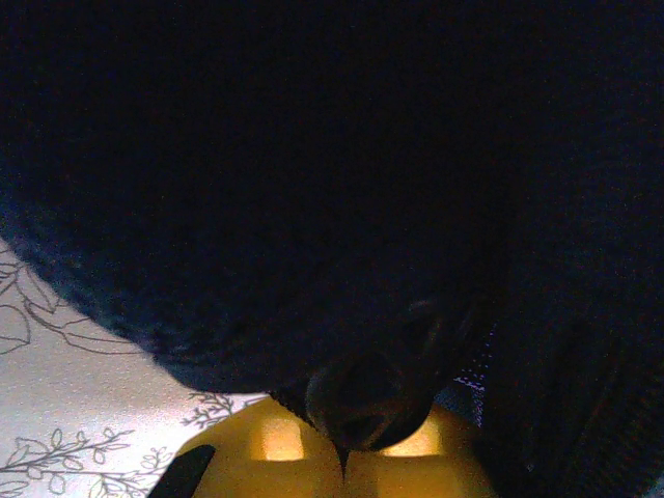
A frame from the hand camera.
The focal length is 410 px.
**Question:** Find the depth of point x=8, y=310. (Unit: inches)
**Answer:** 2.7 in.

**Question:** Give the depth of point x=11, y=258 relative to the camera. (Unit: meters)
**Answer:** About 0.066 m from the camera.

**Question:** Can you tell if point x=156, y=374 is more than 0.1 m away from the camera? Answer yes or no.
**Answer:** no

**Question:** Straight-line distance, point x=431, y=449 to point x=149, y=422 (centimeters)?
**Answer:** 6.2 cm

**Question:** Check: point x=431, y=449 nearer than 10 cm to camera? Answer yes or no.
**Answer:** yes

